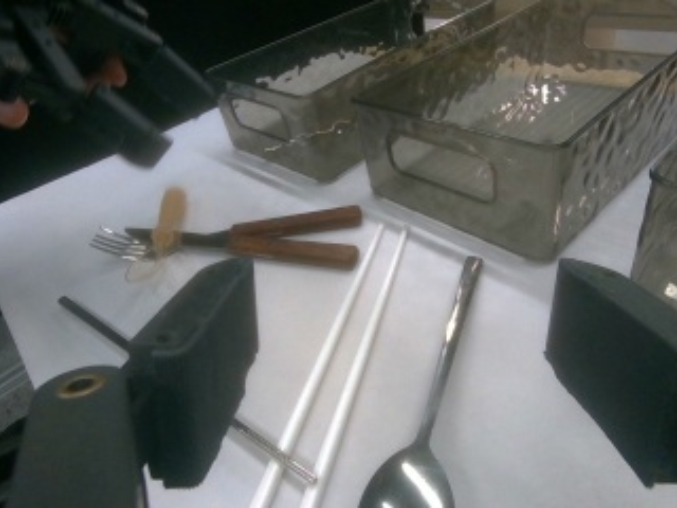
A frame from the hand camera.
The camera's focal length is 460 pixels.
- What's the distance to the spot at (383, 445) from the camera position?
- Around 19.9 centimeters.
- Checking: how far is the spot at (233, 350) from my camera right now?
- Around 8.7 centimeters.
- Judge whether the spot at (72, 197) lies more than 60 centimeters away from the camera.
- No.
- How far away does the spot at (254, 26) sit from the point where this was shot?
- Around 104.5 centimeters.
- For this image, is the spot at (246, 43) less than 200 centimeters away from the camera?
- Yes.
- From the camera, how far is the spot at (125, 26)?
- Around 26.6 centimeters.
